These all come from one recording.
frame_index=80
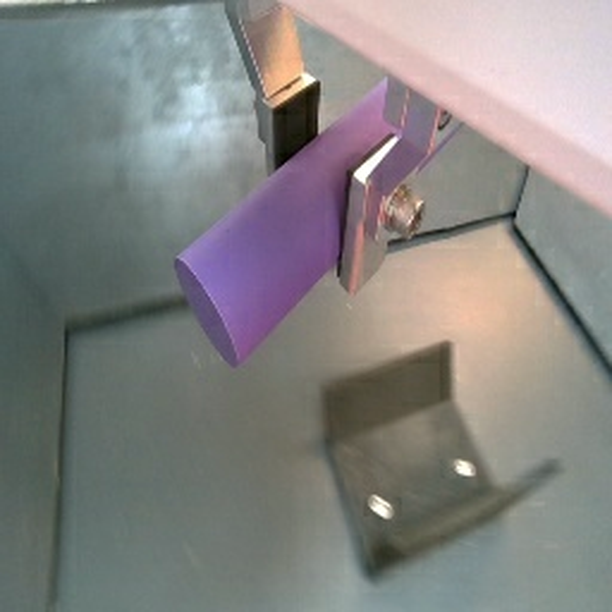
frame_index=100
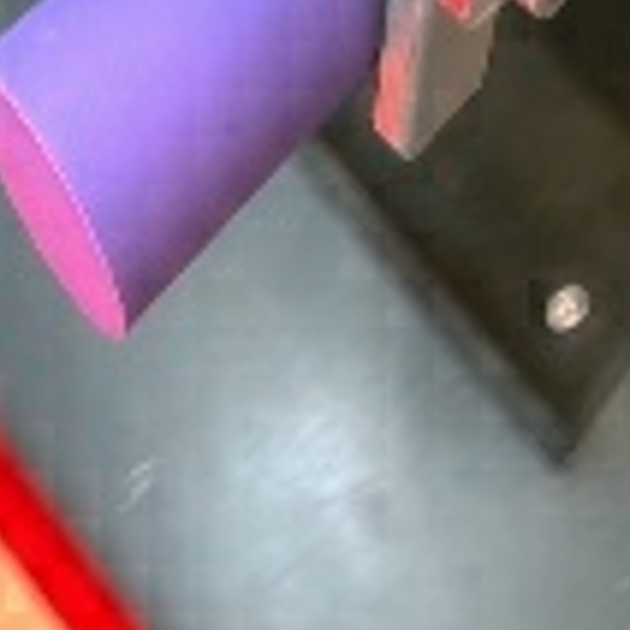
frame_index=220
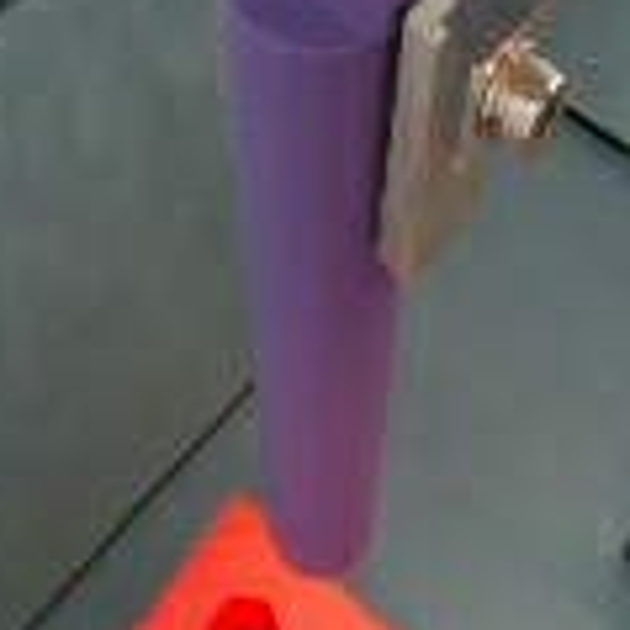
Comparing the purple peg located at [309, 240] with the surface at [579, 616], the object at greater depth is the surface at [579, 616].
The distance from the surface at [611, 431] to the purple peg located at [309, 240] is 40.0 centimetres.
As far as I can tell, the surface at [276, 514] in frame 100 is 32.2 centimetres from the camera.
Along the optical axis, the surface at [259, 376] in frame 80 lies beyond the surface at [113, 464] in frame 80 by 4.6 centimetres.
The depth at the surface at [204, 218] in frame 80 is 36.0 centimetres.
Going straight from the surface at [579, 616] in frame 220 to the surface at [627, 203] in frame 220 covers 25.0 centimetres.
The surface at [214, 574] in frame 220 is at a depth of 39.2 centimetres.
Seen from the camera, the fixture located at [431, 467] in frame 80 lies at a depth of 30.1 centimetres.
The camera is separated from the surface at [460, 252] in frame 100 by 30.9 centimetres.
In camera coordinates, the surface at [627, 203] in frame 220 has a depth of 59.4 centimetres.
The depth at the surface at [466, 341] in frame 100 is 25.7 centimetres.
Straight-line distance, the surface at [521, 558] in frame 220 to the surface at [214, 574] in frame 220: 17.2 centimetres.
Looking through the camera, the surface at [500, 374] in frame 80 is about 35.5 centimetres away.
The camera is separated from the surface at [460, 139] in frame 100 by 31.2 centimetres.
